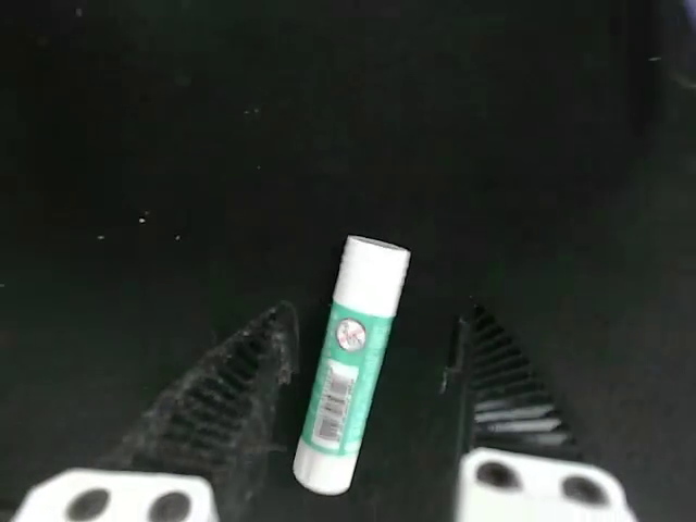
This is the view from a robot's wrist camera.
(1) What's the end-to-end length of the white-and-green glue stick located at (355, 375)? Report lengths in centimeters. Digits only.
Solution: 8.7
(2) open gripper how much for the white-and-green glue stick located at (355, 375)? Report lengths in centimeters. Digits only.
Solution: 2.0
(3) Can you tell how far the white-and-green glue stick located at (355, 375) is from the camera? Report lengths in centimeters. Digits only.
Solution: 15.5
